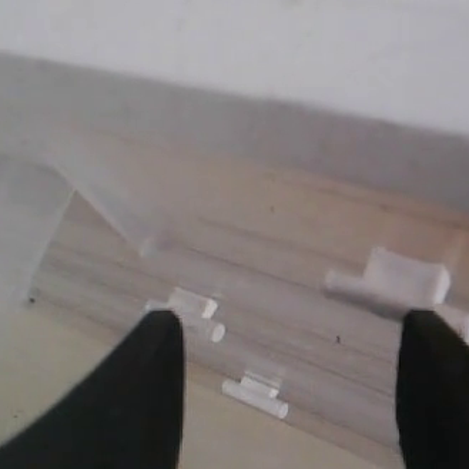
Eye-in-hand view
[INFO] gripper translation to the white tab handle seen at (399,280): right by 2.0 centimetres / up by 0.7 centimetres / forward by 1.4 centimetres
